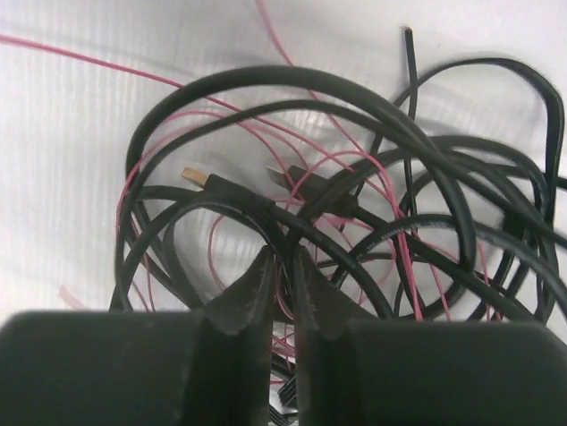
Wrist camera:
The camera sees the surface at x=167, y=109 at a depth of 0.15 meters.
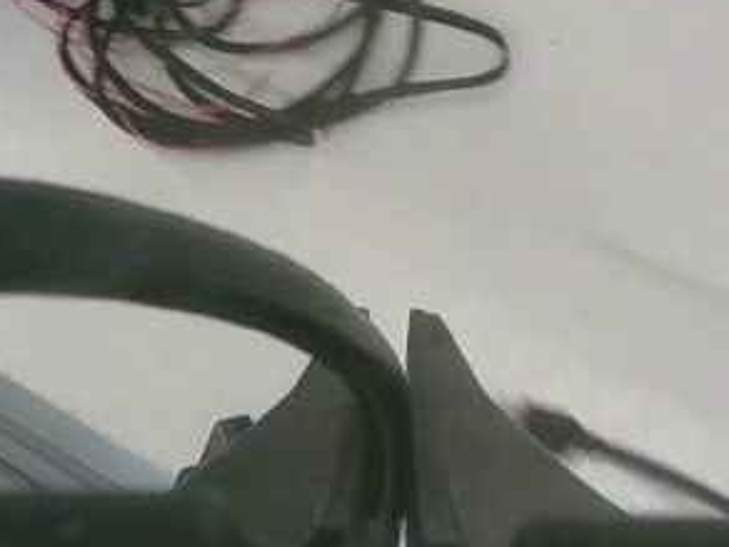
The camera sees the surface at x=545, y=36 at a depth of 0.45 meters.
